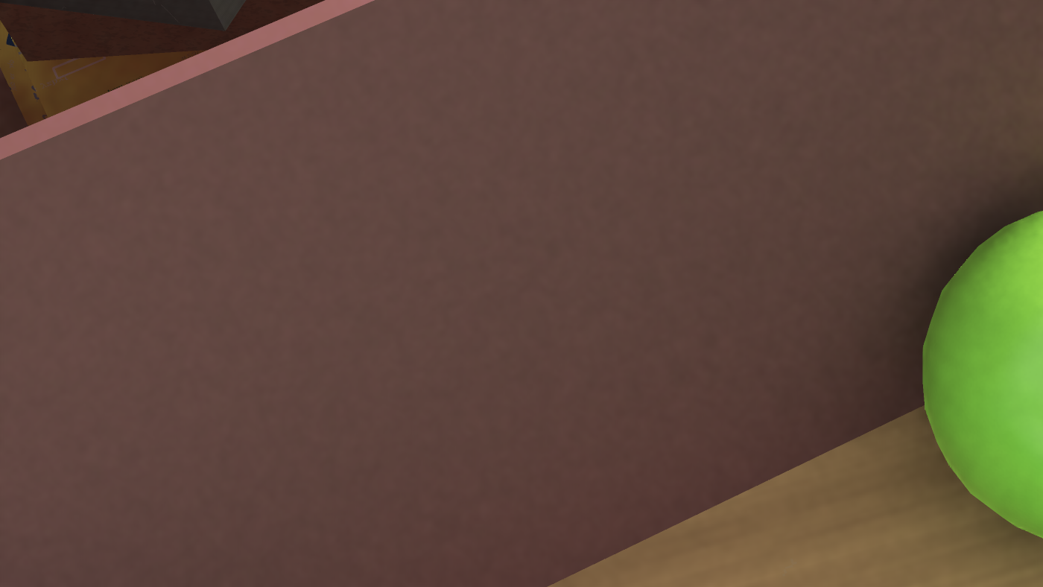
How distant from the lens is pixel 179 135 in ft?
1.21

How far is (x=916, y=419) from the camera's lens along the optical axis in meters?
0.50

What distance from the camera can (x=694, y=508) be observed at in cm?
49.1

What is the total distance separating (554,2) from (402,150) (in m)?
0.04

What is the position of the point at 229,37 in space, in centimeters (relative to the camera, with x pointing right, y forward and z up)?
(-7.6, 55.4, 6.6)

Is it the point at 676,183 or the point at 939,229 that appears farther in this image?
the point at 939,229

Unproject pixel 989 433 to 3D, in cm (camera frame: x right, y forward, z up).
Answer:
(9.5, 43.3, -2.8)

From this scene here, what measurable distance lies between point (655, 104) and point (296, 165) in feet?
0.24

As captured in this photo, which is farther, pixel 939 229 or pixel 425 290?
pixel 939 229

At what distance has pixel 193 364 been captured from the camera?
0.40m

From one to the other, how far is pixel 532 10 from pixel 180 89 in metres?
0.07

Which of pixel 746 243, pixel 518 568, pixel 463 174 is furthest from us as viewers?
pixel 518 568

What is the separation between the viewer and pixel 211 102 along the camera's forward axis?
0.37 meters

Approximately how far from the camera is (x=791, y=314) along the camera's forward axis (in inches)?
18.22

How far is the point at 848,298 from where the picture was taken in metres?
0.47

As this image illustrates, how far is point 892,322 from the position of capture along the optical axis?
0.48 m

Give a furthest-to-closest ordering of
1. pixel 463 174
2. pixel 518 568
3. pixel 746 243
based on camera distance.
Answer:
1. pixel 518 568
2. pixel 746 243
3. pixel 463 174

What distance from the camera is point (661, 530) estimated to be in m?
0.49

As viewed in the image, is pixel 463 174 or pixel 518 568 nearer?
pixel 463 174

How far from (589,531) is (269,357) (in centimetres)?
10.5

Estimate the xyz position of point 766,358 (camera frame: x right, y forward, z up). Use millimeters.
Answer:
(54, 469, -14)

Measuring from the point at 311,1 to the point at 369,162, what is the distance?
15.6 centimetres

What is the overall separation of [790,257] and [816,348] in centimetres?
3.1
